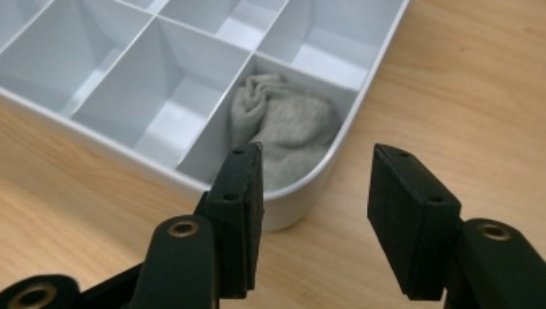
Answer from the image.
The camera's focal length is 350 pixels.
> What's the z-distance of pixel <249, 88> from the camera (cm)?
Approximately 18.9 cm.
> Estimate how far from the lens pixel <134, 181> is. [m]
Its depth is about 0.218 m.
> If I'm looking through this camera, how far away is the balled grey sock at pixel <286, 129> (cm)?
18.5 cm from the camera.
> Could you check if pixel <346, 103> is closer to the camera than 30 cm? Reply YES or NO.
YES
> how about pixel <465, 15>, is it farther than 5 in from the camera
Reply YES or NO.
YES
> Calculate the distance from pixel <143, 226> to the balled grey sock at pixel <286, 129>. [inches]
Best guess: 4.0 in.
